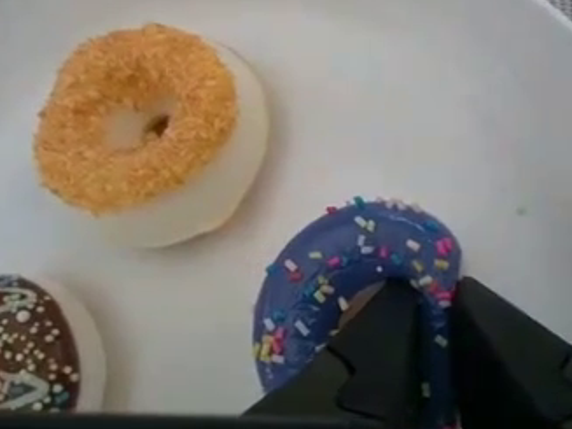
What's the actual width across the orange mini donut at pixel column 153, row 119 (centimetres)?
4.8 cm

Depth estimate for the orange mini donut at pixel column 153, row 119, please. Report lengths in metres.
0.128 m

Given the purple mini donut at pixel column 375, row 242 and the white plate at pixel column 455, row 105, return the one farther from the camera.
the white plate

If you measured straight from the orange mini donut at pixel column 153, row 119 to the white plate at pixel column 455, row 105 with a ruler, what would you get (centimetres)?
6.9 cm

